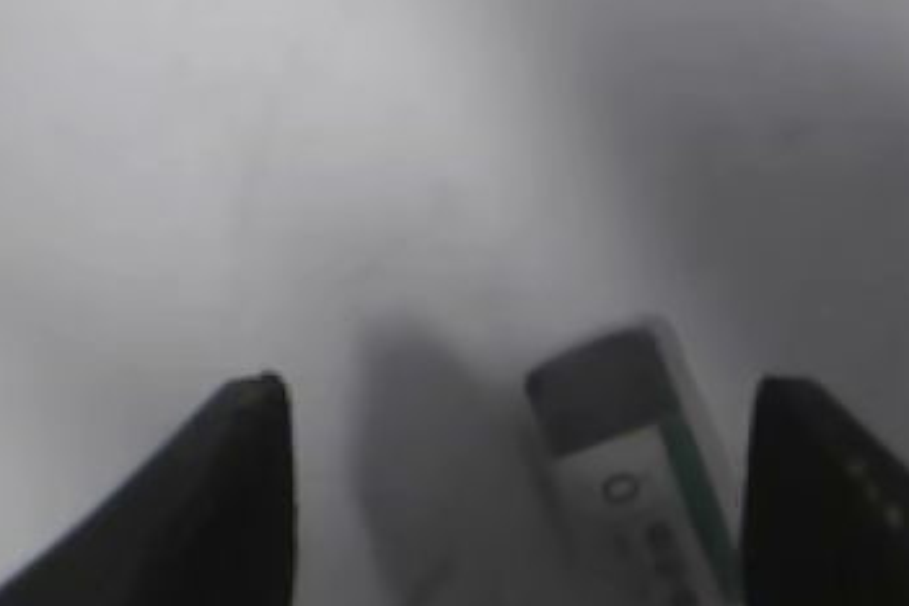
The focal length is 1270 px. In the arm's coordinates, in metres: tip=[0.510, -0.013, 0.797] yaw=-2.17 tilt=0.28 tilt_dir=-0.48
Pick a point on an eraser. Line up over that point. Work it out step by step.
Eraser: pixel (638, 490)
Going straight down, the gripper lands at: (520, 429)
Error right in the image ≈ 0.013 m
Error up in the image ≈ -0.006 m
Image right, in the arm's axes = (cos(yaw), sin(yaw)) = (cos(-2.17), sin(-2.17)) = (-0.564, -0.826)
Image up, in the arm's axes = (-sin(yaw), cos(yaw)) = (0.826, -0.564)
Move = error right × image right + error up × image up = 0.013 × (-0.564, -0.826) + (-0.006) × (0.826, -0.564) = (-0.012, -0.007) m
Target = tip + move = (0.510, -0.013) + (-0.012, -0.007) = (0.498, -0.020) m
Distance to move = √((-0.012)² + (-0.007)²) = 0.014 m
Already lined up (within 0.02 m)? 0.014 < 0.02, so yes
